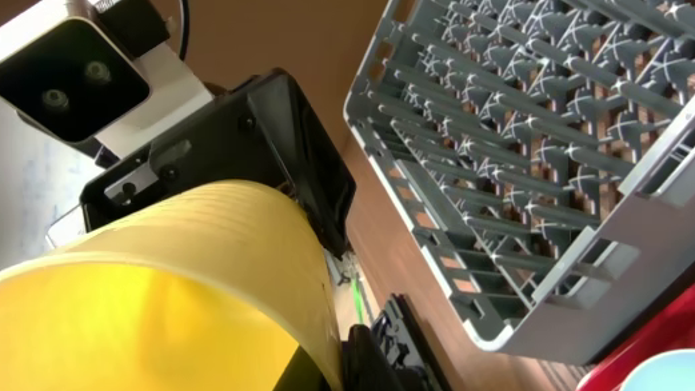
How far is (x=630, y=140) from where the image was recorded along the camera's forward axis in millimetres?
355

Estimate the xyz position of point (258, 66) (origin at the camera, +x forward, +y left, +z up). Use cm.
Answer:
(75.3, 15.7, 22.8)

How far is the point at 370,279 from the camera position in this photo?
0.72 meters

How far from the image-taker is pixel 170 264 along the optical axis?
65 mm

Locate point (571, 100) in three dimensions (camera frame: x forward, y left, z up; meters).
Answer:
(0.431, -0.223, 0.095)

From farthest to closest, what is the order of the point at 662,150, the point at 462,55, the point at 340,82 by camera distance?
the point at 340,82
the point at 462,55
the point at 662,150

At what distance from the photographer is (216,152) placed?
0.604 feet

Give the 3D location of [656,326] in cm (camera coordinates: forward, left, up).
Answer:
(31.2, -22.0, -9.3)

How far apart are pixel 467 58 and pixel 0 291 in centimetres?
52.9

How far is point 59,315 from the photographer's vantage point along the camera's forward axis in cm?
9.8

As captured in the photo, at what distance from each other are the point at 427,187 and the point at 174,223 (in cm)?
48.7

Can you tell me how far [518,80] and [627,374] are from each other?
318 mm

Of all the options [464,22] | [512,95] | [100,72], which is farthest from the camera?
[464,22]

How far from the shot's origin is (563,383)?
0.38 metres

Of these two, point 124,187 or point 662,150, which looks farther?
point 662,150

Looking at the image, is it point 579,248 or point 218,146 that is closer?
point 218,146

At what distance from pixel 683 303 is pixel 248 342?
1.022ft

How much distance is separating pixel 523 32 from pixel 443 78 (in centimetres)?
12.0

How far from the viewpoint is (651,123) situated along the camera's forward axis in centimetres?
34.5

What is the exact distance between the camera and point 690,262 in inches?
12.24

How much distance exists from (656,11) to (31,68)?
39.7 centimetres

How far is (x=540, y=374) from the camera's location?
15.96 inches

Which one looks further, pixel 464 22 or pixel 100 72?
pixel 464 22
